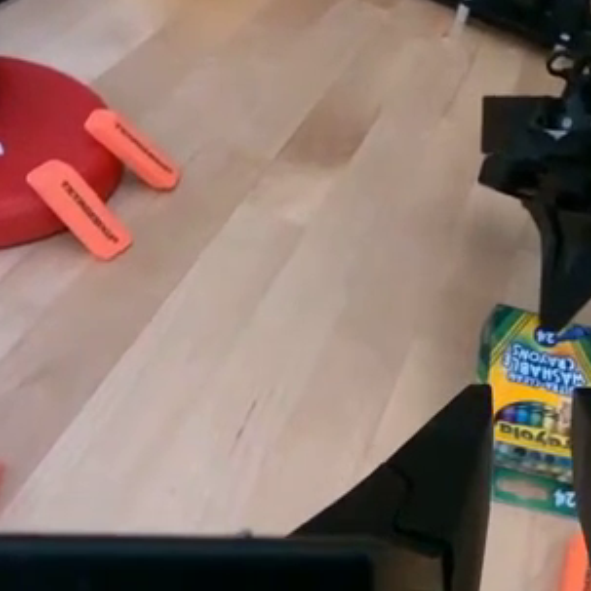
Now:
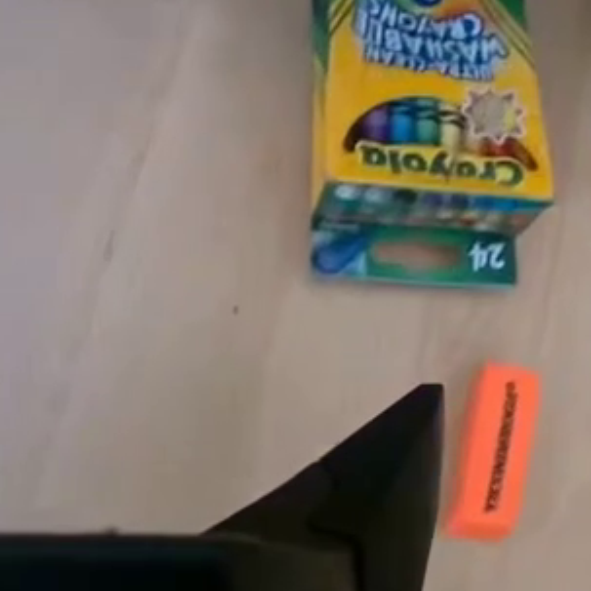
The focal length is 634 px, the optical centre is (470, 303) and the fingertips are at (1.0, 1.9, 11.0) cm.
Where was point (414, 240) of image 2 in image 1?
[522, 480]
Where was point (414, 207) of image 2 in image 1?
[524, 459]
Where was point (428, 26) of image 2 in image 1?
[546, 359]
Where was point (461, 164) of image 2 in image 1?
[552, 439]
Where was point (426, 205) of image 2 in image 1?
[531, 459]
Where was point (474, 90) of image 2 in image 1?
[565, 400]
